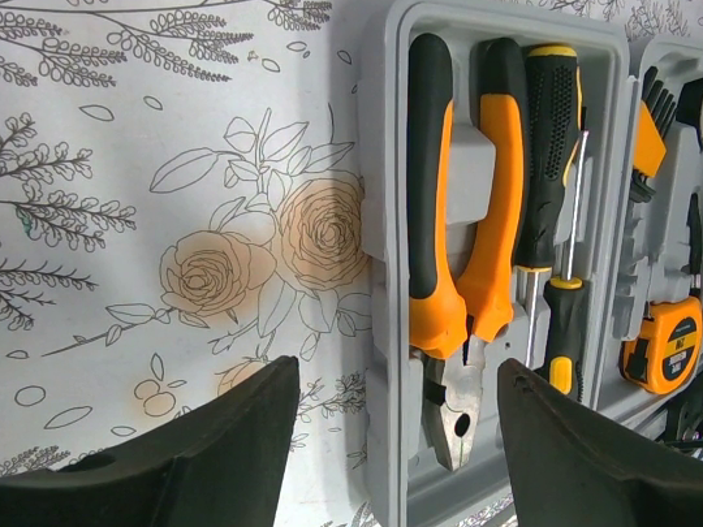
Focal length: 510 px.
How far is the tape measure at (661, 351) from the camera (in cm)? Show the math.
Real span ≈ 6.3 cm
Edges: (640, 384), (697, 299)
Apparent span = sqrt((697 - 640)^2 + (384 - 299)^2) = 102 px
Depth = focal length * real span / apparent span = 510 * 6.3 / 102 = 31.5 cm
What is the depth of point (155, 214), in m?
0.136
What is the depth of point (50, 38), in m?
0.113
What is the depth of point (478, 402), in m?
0.207
